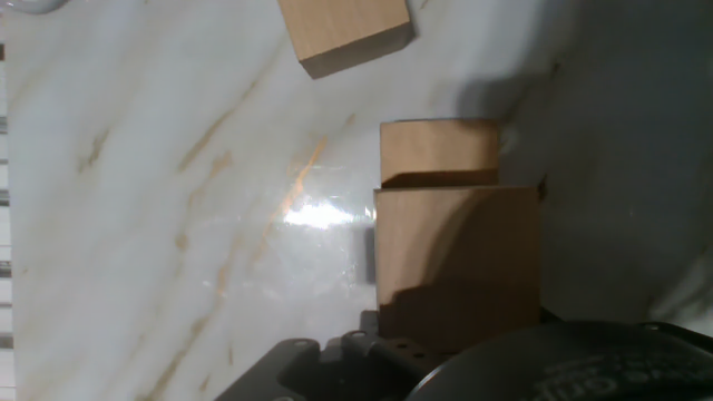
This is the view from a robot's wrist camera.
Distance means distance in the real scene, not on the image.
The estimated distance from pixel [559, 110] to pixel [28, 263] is 34 cm.
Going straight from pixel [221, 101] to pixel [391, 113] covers 10 cm.
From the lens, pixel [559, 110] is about 30 cm away.
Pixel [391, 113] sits 30 cm from the camera.
